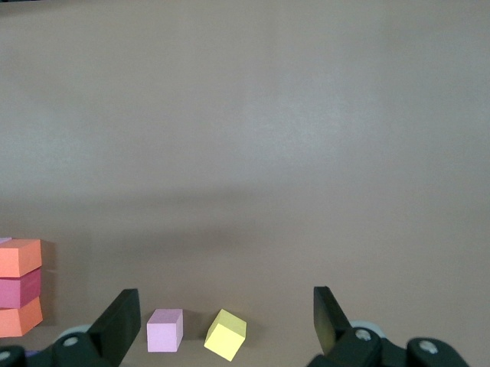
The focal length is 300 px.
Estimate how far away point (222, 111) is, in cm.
60.5
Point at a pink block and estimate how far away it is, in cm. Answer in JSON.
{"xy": [165, 324], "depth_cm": 59.0}
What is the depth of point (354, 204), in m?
0.617
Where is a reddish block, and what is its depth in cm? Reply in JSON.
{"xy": [19, 254], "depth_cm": 57.4}
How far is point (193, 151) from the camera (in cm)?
61.5
